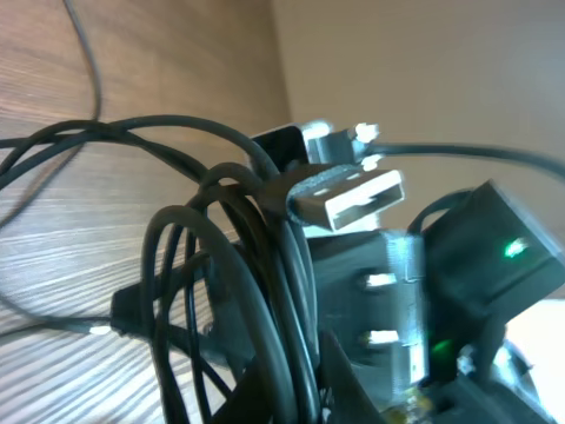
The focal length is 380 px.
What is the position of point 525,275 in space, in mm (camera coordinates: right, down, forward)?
(132, 34, 198)

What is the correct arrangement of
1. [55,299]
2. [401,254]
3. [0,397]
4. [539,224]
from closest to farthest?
1. [401,254]
2. [0,397]
3. [55,299]
4. [539,224]

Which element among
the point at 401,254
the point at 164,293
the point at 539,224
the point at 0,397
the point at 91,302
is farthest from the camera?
the point at 539,224

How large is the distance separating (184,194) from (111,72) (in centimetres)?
14.6

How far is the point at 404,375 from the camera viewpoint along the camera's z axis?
0.144m

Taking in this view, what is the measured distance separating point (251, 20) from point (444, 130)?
0.437 m

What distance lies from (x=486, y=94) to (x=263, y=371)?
0.817 metres

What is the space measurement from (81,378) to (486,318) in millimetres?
289

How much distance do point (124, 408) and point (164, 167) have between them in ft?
0.769

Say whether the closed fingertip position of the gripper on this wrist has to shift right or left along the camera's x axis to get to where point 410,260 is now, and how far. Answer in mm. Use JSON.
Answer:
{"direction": "right", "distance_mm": 48}

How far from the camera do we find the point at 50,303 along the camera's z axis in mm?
282

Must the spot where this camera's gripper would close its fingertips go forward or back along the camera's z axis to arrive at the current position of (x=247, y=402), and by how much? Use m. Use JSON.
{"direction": "back", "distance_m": 0.035}

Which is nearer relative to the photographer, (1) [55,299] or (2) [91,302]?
(1) [55,299]

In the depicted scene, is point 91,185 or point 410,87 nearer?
point 91,185

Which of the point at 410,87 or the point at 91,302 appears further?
the point at 410,87

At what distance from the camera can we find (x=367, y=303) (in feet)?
0.477

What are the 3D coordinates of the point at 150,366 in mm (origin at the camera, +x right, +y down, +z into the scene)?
(-123, 144, 360)

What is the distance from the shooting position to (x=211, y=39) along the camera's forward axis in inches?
22.40

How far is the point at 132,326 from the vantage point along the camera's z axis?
0.159 m

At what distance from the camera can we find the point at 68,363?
11.33 inches

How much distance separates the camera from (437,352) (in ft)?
0.731

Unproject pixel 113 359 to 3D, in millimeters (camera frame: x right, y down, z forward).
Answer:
(-140, 123, 324)

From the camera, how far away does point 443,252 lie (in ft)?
0.695

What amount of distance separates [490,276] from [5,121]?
1.077 feet

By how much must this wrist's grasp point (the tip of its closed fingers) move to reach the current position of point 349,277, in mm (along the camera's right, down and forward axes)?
(21, -9, 49)

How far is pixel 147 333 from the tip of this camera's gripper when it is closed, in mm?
91

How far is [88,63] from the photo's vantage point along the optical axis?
0.349 meters
